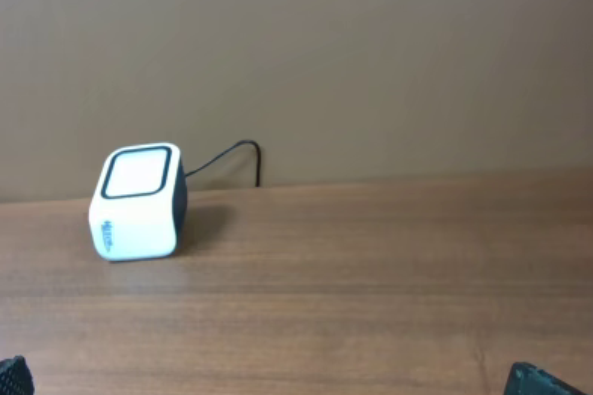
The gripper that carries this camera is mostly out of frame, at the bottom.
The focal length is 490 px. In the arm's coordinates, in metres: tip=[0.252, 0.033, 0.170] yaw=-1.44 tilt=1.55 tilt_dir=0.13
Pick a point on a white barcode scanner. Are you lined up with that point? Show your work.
White barcode scanner: pixel (139, 204)
Where the gripper would land if lowered straight down: below the image
Gap right in the image ≈ -0.147 m
Gap up in the image ≈ 0.375 m
Image right, in the arm's axes = (cos(yaw), sin(yaw)) = (cos(-1.44), sin(-1.44)) = (0.130, -0.991)
Image up, in the arm's axes = (-sin(yaw), cos(yaw)) = (0.991, 0.130)
Move = gap right × image right + gap up × image up = -0.147 × (0.130, -0.991) + 0.375 × (0.991, 0.130) = (0.353, 0.194) m
Target = tip + move = (0.252, 0.033) + (0.353, 0.194) = (0.605, 0.227) m
Distance to move = √(0.353² + 0.194²) = 0.403 m
Lined up (within 0.02 m)? 0.403 ≥ 0.02, so no
